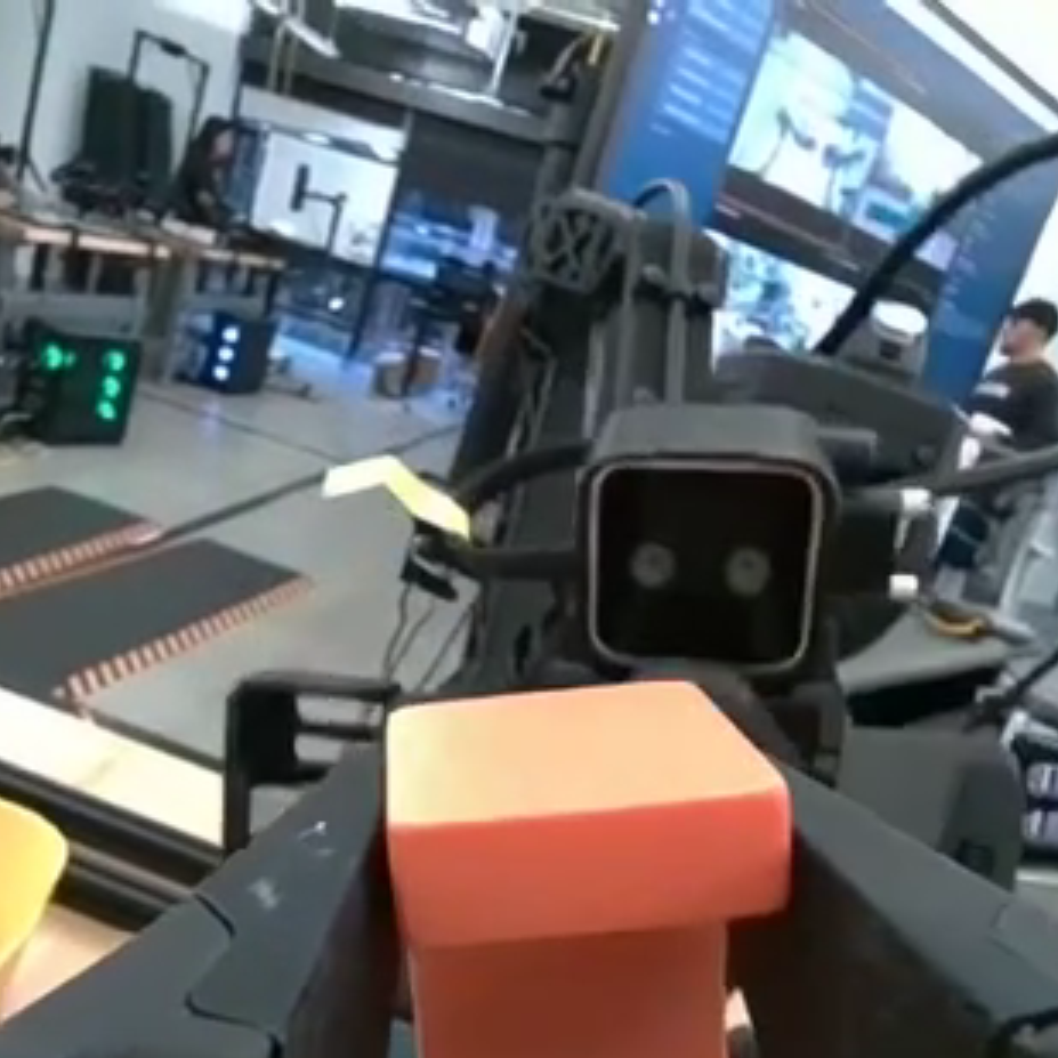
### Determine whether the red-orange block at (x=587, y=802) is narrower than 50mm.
Yes

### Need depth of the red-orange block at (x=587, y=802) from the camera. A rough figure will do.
82mm

